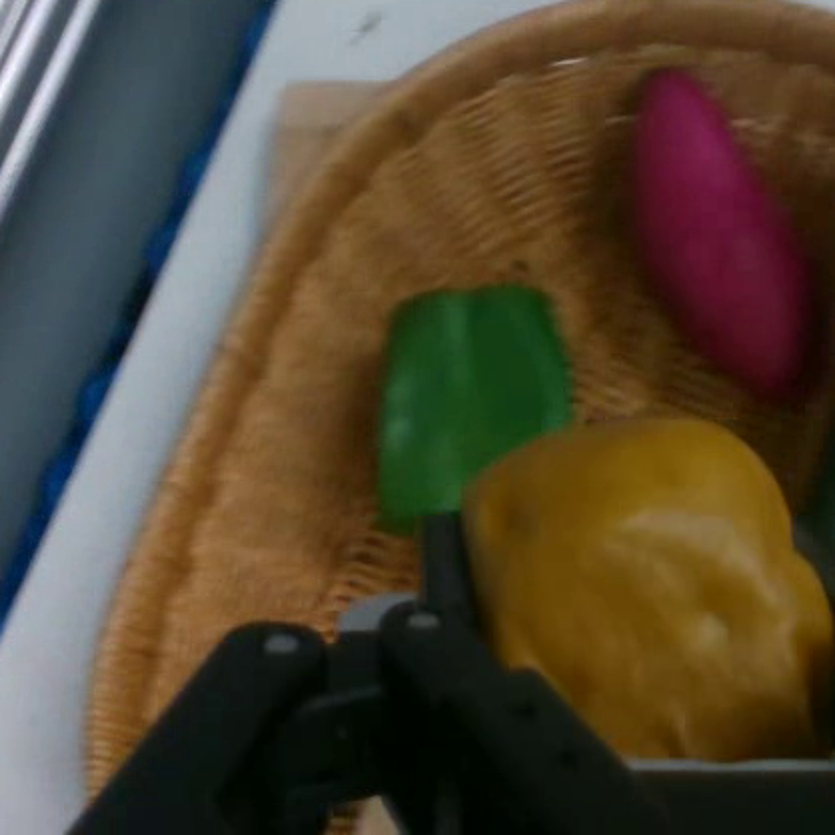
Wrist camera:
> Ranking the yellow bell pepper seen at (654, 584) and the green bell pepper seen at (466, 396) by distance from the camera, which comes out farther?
the green bell pepper
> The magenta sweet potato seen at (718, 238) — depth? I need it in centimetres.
37.9 cm
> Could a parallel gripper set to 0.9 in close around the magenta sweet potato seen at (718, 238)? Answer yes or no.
no
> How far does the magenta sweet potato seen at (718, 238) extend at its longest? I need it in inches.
3.9 in
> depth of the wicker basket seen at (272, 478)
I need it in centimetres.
40.1 cm
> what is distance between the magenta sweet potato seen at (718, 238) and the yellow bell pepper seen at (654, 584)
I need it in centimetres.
25.7 cm
